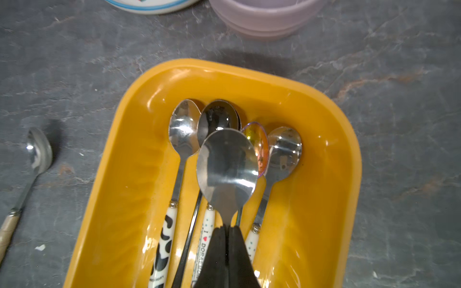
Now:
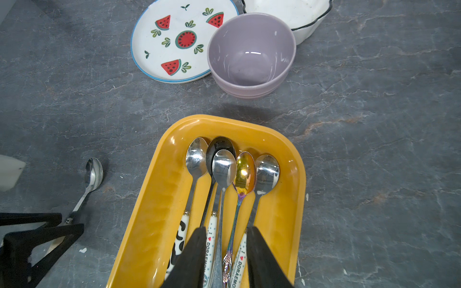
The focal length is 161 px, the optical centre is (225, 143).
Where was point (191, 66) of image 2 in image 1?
out of view
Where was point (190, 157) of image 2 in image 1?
[175, 129]
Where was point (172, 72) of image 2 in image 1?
out of view
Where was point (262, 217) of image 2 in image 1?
[274, 210]
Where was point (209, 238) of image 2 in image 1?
[204, 238]
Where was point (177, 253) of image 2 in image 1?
[163, 257]
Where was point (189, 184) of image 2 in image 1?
[175, 165]
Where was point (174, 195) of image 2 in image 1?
[155, 181]
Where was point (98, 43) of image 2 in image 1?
out of view
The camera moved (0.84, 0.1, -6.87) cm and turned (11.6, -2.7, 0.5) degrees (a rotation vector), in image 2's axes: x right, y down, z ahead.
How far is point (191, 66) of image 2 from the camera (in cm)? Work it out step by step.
Same point in image 1: out of view, so can't triangulate
Depth ≈ 28.6 cm
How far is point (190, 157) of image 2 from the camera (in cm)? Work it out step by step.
Same point in image 1: (175, 129)
Lens distortion: small
Corrected for the turn = (175, 129) rotated by (-11.6, 2.7, -0.5) degrees = (183, 162)
Disparity in x = 183 - 190 = -7 px, too small to triangulate
Depth ≈ 22.4 cm
